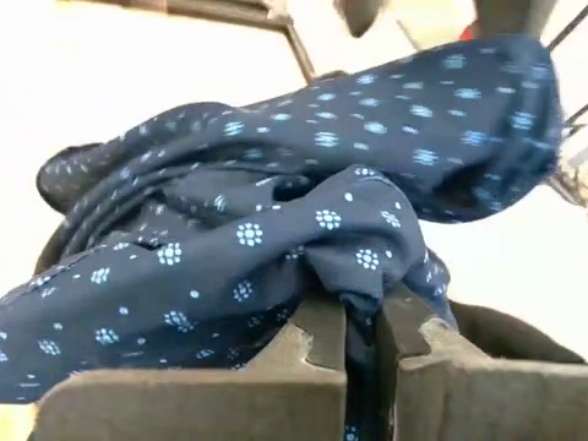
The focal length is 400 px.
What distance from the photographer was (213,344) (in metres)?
0.101

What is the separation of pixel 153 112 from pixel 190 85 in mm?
78

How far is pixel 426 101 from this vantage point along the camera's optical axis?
116 mm

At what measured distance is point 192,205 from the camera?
10.5 centimetres

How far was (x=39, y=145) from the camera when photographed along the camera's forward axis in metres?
0.416

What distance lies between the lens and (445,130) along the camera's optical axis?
0.111m

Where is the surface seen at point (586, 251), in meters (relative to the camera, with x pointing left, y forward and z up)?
(-0.226, 0.301, -0.024)

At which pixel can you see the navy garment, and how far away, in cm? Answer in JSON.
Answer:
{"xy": [352, 276], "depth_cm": 8.5}

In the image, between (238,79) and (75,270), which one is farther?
(238,79)

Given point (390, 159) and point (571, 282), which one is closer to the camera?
point (390, 159)

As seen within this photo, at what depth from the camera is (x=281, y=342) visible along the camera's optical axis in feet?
0.219

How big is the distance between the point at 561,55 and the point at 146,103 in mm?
3163

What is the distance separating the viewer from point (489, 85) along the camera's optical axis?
0.113 m

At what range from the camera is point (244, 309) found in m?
0.092

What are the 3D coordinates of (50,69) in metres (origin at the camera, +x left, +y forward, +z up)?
(0.288, 0.470, 0.179)

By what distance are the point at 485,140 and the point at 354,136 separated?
0.122ft

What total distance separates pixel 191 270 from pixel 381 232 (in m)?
0.044

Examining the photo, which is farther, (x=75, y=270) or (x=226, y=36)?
(x=226, y=36)
